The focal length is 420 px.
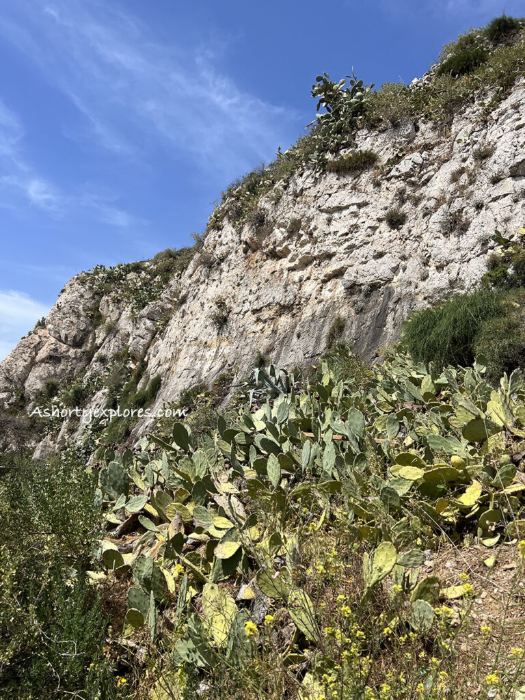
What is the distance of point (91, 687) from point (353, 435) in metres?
1.83

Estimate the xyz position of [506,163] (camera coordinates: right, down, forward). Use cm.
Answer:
(409, -313, 710)

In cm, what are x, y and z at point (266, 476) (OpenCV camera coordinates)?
(2, 80, 270)

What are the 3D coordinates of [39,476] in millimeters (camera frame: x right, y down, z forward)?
(-1502, 856, 2855)

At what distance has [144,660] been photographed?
1656 mm

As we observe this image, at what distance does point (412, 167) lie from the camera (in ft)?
29.1

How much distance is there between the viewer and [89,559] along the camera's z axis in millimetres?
2234

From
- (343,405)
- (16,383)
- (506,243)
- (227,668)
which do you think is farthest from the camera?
(16,383)

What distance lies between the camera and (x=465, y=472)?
2148 mm

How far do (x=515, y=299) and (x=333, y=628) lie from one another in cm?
492

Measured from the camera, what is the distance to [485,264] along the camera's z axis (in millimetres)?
6586

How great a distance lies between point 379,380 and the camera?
4.49m

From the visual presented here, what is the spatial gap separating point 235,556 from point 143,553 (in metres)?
0.66

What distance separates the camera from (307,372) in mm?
8484

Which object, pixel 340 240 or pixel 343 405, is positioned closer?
pixel 343 405

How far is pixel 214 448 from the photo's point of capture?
3.16 metres

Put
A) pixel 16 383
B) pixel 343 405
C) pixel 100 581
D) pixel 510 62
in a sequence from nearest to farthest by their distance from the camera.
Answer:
1. pixel 100 581
2. pixel 343 405
3. pixel 510 62
4. pixel 16 383

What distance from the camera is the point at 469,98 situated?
852 centimetres

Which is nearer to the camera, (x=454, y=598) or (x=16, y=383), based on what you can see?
(x=454, y=598)

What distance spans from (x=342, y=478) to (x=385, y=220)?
7.74 metres

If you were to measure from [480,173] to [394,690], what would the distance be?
322 inches

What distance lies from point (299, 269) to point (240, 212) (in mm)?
4151
